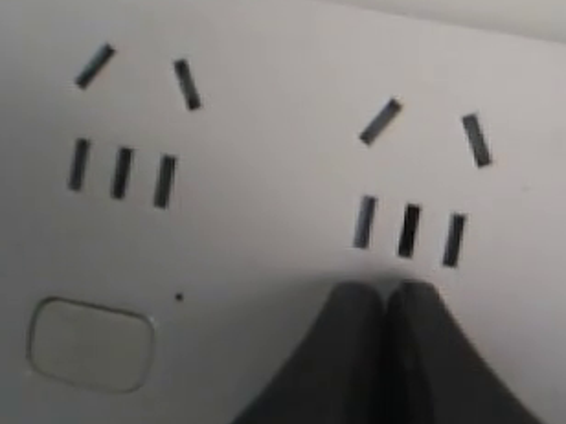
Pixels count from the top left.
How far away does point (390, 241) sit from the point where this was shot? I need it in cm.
Roughly 13.0 centimetres from the viewpoint.
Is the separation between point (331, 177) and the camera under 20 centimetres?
Yes
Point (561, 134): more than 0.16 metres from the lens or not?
No
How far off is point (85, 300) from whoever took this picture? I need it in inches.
The camera is 5.5 inches from point (85, 300).
